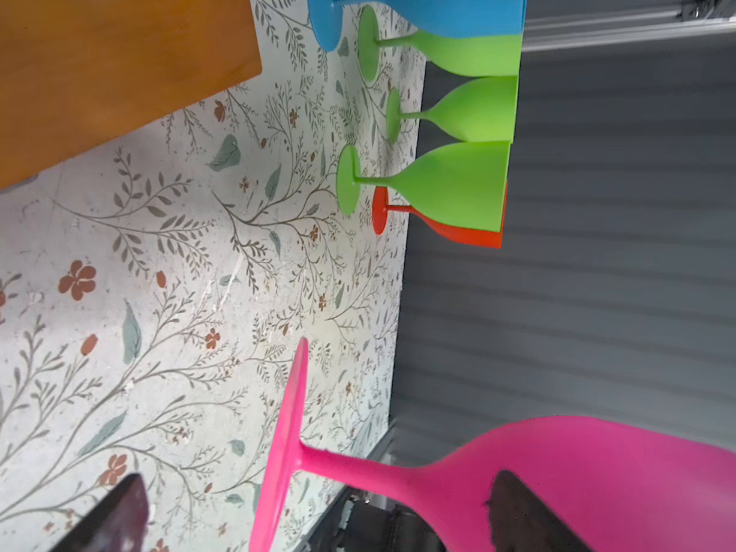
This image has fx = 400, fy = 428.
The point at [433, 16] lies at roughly 13 in from the camera.
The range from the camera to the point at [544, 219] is 31 in.
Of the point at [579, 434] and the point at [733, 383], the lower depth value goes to the point at [579, 434].
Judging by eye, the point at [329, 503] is 21 in from the camera.
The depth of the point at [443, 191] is 16 in.
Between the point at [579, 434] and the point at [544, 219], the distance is 28 in.
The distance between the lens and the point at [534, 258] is 32 in.
